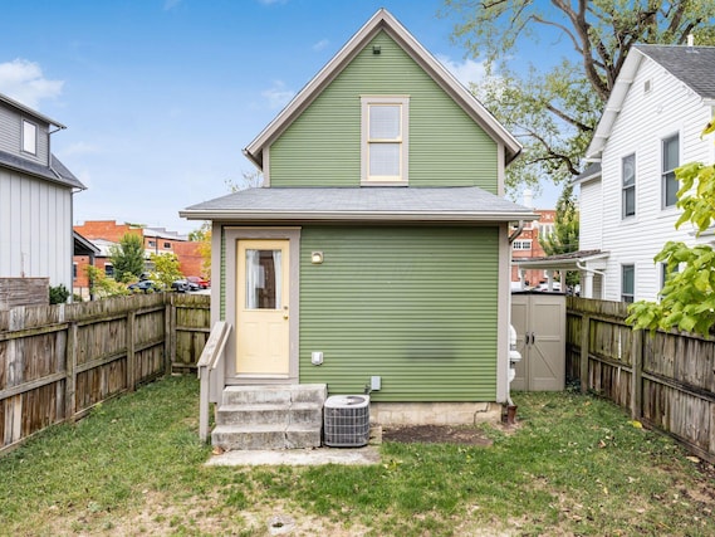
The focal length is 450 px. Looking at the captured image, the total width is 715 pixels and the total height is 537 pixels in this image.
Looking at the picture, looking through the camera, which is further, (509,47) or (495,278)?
(509,47)

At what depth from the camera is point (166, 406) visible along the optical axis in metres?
7.44

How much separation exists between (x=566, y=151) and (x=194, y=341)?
61.9 feet

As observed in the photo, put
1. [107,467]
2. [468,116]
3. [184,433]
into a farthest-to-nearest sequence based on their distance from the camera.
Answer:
[468,116] → [184,433] → [107,467]

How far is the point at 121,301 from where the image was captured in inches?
316

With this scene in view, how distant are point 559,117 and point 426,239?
17514 millimetres

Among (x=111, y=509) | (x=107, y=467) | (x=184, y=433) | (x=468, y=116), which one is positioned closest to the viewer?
(x=111, y=509)

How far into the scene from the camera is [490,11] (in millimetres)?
19616

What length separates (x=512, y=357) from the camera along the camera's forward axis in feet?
23.1

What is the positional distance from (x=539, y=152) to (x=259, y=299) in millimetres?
18500

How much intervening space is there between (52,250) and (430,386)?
17413 millimetres

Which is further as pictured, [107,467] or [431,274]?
[431,274]

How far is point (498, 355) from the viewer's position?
669 centimetres

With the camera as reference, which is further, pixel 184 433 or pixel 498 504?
pixel 184 433

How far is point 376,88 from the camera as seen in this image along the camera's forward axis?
25.4 feet

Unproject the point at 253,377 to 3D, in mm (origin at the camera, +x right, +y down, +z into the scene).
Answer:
(-1546, 1627, 6750)

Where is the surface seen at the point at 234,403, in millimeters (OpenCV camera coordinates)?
(-1753, 1920, 6487)

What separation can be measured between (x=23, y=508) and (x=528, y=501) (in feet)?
15.5

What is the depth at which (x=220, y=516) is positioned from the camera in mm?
4168

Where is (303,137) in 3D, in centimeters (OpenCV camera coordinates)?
(-92, -223, 773)

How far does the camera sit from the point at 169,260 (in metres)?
16.8

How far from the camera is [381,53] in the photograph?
7.74 m

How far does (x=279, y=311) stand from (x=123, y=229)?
50267mm
